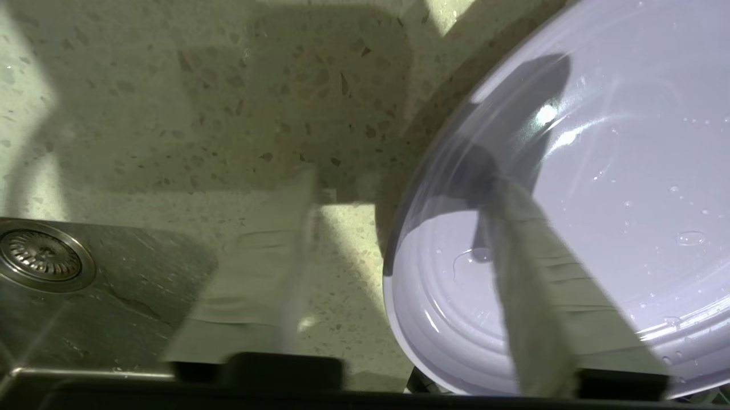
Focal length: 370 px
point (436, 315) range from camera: 163 mm
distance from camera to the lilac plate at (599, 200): 140 mm
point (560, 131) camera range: 123 mm
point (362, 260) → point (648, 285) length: 131 mm
